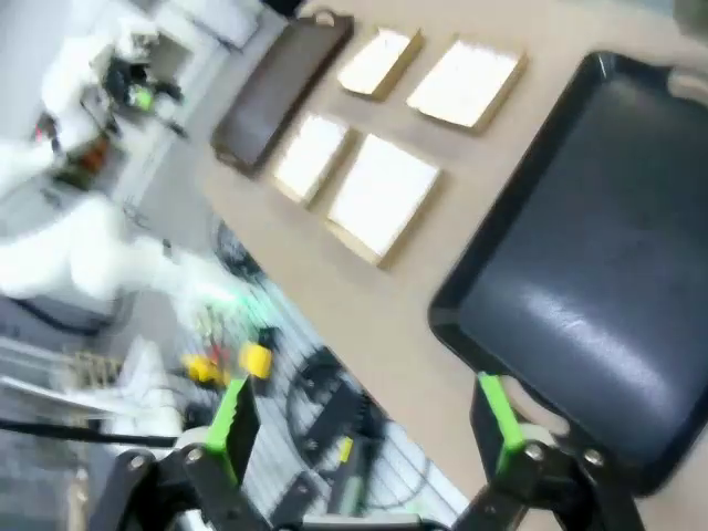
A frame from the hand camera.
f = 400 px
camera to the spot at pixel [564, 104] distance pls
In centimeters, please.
Approx. 36.8 cm
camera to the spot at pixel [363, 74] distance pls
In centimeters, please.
Approx. 63.3 cm
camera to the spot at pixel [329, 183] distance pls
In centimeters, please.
Approx. 61.3 cm
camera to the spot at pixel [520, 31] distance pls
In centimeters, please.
Approx. 45.3 cm
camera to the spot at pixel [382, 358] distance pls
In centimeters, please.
Approx. 45.8 cm
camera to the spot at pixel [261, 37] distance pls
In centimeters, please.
Approx. 306.2 cm
